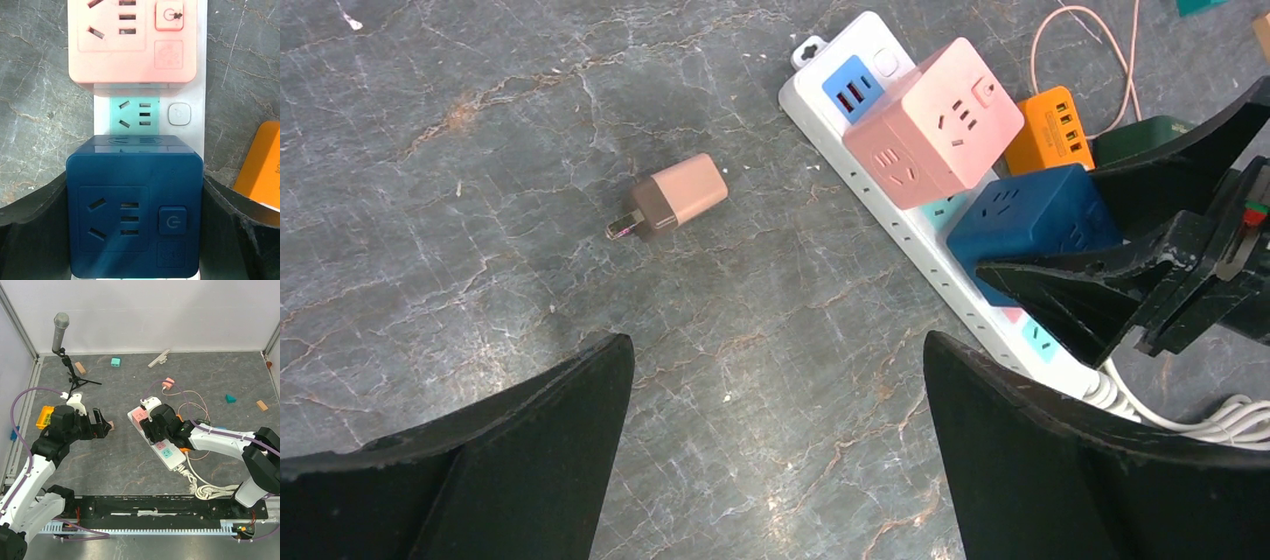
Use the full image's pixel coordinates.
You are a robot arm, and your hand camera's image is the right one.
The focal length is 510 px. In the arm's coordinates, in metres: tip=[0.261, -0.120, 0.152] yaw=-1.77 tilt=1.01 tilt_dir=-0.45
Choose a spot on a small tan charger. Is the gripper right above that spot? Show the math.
Small tan charger: at (681, 197)
Going straight down, the gripper lands at: (683, 335)
Offset right in the picture ≈ -0.011 m
Offset up in the picture ≈ 0.067 m
Picture right, in the arm's axes = (cos(yaw), sin(yaw)) = (cos(-1.77), sin(-1.77)) = (-0.198, -0.980)
Picture up, in the arm's axes = (-sin(yaw), cos(yaw)) = (0.980, -0.198)
Move = offset right * picture right + offset up * picture up = -0.011 * (-0.198, -0.980) + 0.067 * (0.980, -0.198) = (0.068, -0.002) m
Target = tip + move = (0.261, -0.120) + (0.068, -0.002) = (0.329, -0.122) m
Distance to move = sqrt(0.068^2 + (-0.002)^2) = 0.068 m
Lined up (within 0.02 m)? 0.068 >= 0.02, so no
